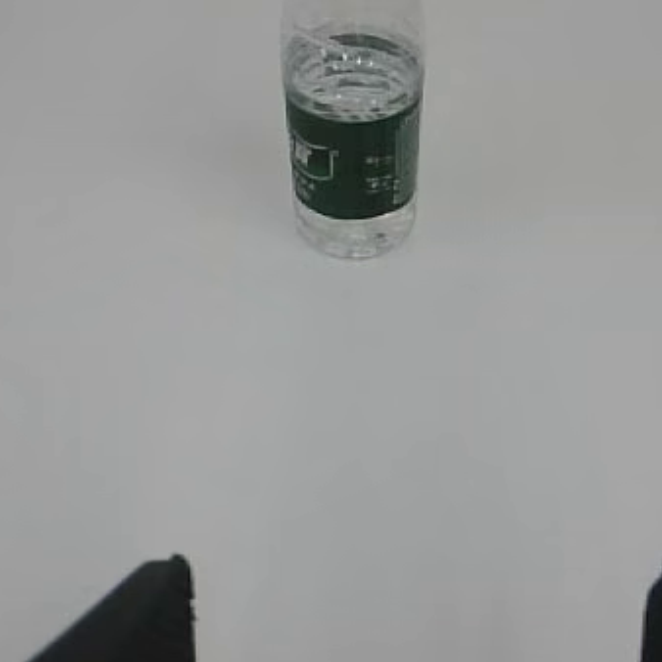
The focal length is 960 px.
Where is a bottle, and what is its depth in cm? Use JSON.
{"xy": [353, 122], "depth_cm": 39.8}
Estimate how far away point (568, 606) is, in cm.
35.9
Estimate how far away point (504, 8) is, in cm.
59.3
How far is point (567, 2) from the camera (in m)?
0.60
